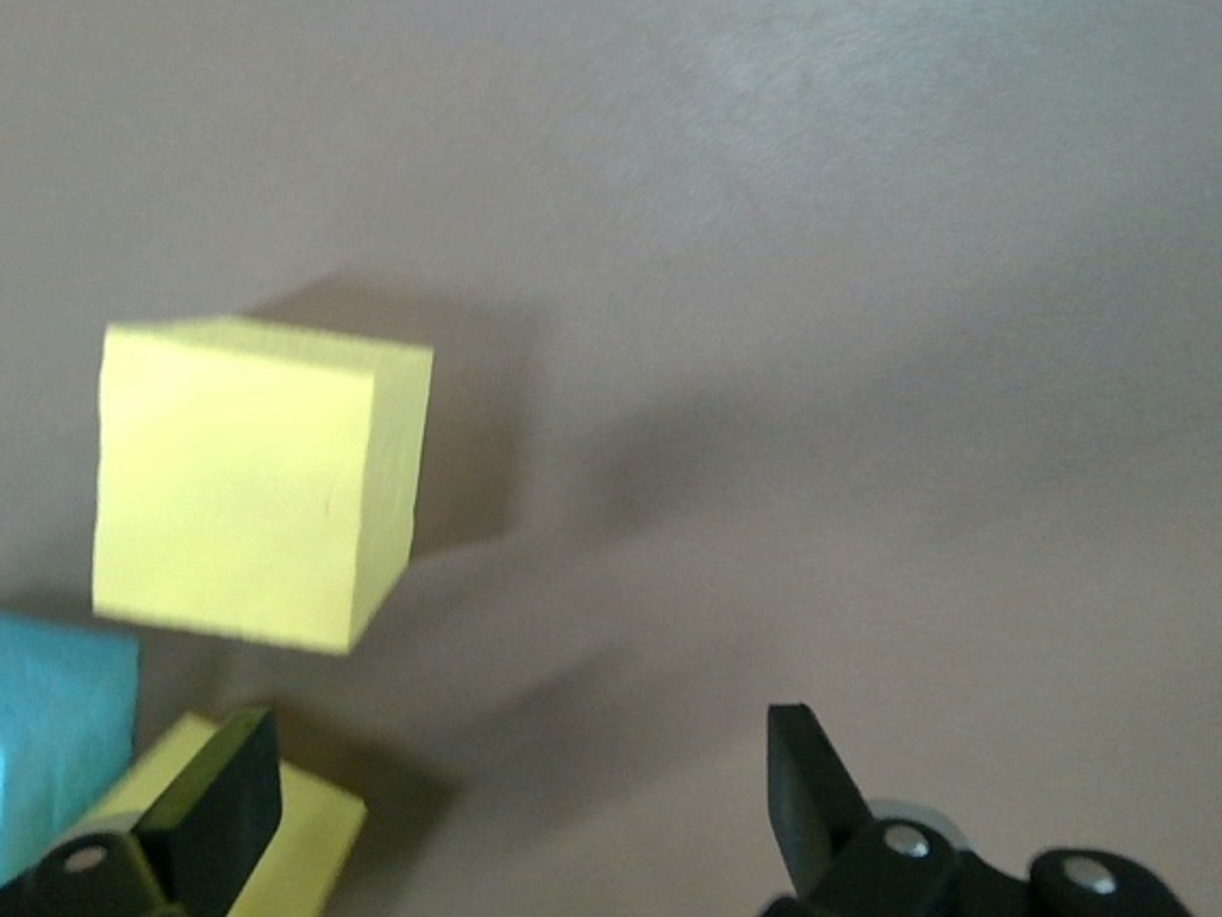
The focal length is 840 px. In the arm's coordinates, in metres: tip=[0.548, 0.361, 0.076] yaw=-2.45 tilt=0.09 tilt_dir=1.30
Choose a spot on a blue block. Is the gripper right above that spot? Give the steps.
Blue block: at (7, 707)
Where the gripper would land: (559, 573)
Offset right in the picture ≈ -0.138 m
Offset up in the picture ≈ -0.022 m
Picture right, in the arm's axes = (cos(yaw), sin(yaw)) = (cos(-2.45), sin(-2.45)) = (-0.770, -0.638)
Picture up, in the arm's axes = (-sin(yaw), cos(yaw)) = (0.638, -0.770)
Move = offset right * picture right + offset up * picture up = -0.138 * (-0.770, -0.638) + (-0.022) * (0.638, -0.770) = (0.092, 0.105) m
Target = tip + move = (0.548, 0.361) + (0.092, 0.105) = (0.640, 0.466) m
Distance to move = sqrt(0.092^2 + 0.105^2) = 0.140 m
Lined up (within 0.02 m)? 0.140 >= 0.02, so no
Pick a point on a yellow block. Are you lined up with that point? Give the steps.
Yellow block: at (261, 444)
Where the gripper would land: (559, 573)
Offset right in the picture ≈ -0.060 m
Offset up in the picture ≈ 0.050 m
Picture right, in the arm's axes = (cos(yaw), sin(yaw)) = (cos(-2.45), sin(-2.45)) = (-0.770, -0.638)
Picture up, in the arm's axes = (-sin(yaw), cos(yaw)) = (0.638, -0.770)
Move = offset right * picture right + offset up * picture up = -0.060 * (-0.770, -0.638) + 0.050 * (0.638, -0.770) = (0.078, 0.000) m
Target = tip + move = (0.548, 0.361) + (0.078, 0.000) = (0.626, 0.361) m
Distance to move = sqrt(0.078^2 + 0.000^2) = 0.078 m
Lined up (within 0.02 m)? 0.078 >= 0.02, so no
